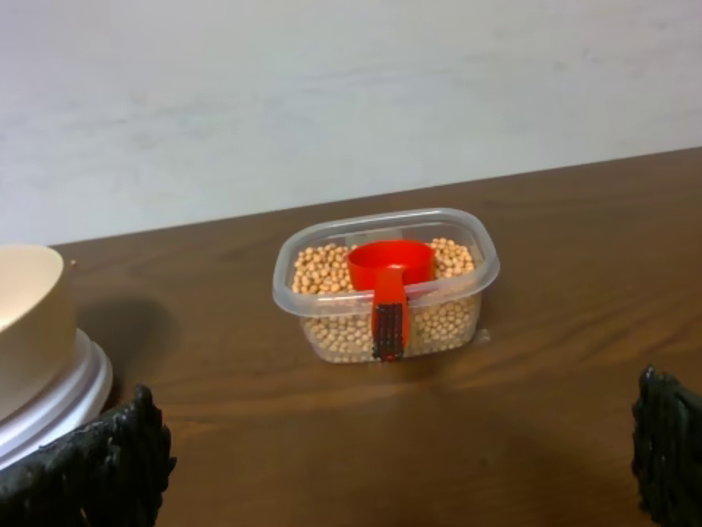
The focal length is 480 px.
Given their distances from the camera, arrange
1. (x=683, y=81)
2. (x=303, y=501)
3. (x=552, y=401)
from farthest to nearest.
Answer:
1. (x=683, y=81)
2. (x=552, y=401)
3. (x=303, y=501)

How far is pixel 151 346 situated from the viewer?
41.7cm

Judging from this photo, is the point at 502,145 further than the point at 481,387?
Yes

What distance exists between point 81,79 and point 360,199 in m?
0.337

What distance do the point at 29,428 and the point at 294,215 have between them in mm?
362

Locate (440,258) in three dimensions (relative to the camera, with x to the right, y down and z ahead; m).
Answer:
(0.071, -0.004, 0.370)

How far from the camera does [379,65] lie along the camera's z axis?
0.547m

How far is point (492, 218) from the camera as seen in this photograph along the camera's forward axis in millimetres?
518

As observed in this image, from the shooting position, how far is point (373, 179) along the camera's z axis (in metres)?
0.613

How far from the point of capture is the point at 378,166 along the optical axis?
0.606 m

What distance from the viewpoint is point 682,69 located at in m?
0.568

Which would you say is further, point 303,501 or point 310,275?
point 310,275

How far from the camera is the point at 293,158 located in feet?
1.945

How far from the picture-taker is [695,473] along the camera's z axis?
0.068 m

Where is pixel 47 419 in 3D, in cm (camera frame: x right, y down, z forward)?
(-19.1, 9.9, 31.4)

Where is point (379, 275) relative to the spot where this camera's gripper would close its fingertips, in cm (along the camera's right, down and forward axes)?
(1.2, -2.6, 22.2)

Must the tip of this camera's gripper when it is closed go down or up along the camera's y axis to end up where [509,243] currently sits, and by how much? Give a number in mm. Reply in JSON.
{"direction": "up", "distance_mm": 54}

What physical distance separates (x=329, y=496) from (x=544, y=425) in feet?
0.442

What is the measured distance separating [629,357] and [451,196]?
1.035ft

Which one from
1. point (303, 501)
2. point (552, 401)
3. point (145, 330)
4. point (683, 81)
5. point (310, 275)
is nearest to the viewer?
point (303, 501)

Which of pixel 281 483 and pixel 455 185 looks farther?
pixel 455 185

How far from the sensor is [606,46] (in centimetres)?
55.0

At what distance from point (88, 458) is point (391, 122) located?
54.7cm

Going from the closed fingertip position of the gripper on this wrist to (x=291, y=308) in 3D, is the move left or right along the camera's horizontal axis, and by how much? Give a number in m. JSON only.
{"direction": "left", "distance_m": 0.045}

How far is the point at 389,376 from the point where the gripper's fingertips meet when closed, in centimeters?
24.9

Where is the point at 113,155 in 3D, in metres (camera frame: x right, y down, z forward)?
(-0.278, -0.126, 0.577)

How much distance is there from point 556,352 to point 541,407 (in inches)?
2.15
